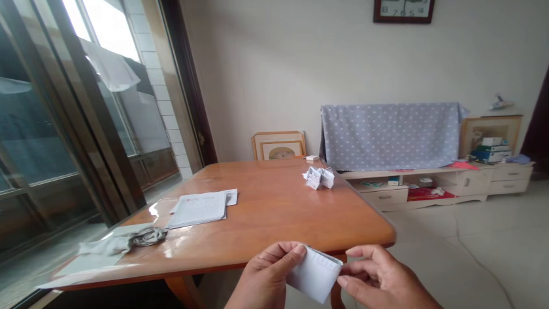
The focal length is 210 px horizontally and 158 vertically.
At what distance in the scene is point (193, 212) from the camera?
746 mm

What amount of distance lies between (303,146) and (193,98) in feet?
3.346

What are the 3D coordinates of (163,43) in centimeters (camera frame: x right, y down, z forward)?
(-67.8, -92.9, 156.9)

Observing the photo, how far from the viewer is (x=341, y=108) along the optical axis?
67.63 inches

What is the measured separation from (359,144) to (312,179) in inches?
45.67

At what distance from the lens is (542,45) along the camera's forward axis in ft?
5.370

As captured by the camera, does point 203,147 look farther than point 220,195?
Yes

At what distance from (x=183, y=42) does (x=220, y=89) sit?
47.3 centimetres

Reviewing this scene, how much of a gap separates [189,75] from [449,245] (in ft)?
8.044

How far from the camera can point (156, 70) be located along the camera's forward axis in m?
1.699

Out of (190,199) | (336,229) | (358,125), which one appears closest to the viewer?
(336,229)

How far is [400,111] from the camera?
1732 millimetres

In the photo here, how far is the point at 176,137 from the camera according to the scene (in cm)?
197.1

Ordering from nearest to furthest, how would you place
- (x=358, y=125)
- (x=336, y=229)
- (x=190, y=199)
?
1. (x=336, y=229)
2. (x=190, y=199)
3. (x=358, y=125)

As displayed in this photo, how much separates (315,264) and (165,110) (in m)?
1.966

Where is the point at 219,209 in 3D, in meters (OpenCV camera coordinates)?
(-0.181, 0.254, 0.748)

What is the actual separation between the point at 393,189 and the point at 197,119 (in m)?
1.678

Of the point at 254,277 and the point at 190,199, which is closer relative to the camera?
the point at 254,277

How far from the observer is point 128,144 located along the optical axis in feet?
11.920

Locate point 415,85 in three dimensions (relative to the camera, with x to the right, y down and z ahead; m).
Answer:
(1.381, -0.894, 1.884)

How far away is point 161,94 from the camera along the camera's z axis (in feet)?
5.835

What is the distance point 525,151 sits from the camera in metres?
2.349

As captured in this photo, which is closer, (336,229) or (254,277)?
(254,277)
